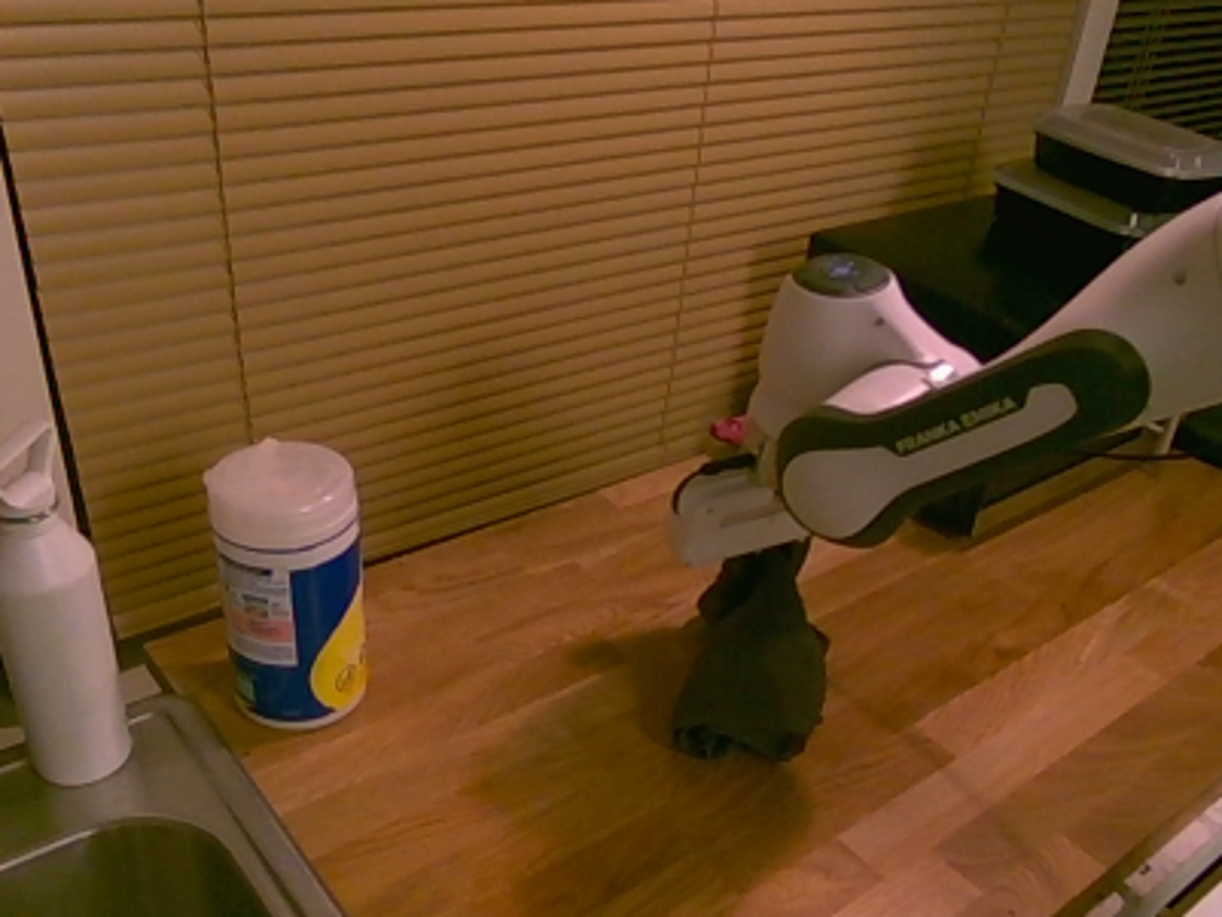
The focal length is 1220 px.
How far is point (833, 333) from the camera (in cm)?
82.7
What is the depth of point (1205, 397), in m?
0.658
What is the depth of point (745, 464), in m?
0.934
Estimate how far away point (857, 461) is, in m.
0.756
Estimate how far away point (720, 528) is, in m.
0.954
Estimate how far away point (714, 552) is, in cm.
97.2
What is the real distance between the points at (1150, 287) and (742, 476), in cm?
36.3
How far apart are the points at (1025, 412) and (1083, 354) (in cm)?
4.6
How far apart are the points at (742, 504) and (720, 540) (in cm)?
3.8
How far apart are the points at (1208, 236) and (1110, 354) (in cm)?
7.5
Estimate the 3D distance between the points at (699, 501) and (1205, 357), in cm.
38.7
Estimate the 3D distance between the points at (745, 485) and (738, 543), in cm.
5.9
